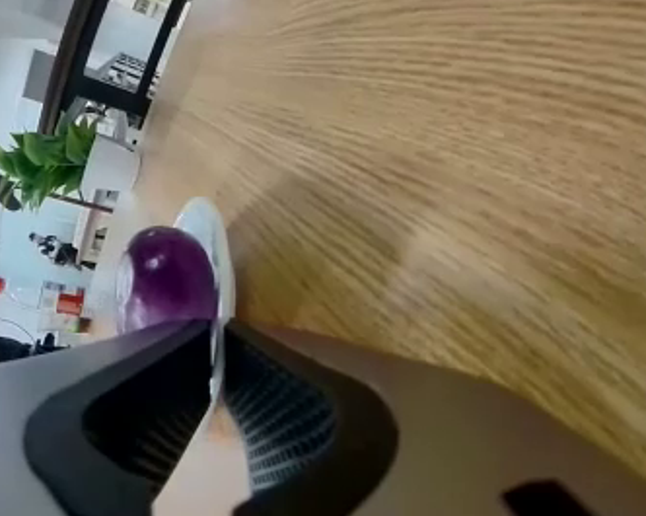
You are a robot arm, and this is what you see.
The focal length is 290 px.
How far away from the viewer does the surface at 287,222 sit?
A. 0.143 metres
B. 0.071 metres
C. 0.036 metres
A
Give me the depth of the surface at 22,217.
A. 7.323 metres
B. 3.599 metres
B
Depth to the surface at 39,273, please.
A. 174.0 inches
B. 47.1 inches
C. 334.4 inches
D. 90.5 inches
A
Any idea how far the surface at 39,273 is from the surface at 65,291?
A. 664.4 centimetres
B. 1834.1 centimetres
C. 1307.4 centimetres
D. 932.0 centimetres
A
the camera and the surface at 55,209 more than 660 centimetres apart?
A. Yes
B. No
B
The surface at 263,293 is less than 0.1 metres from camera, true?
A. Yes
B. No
B
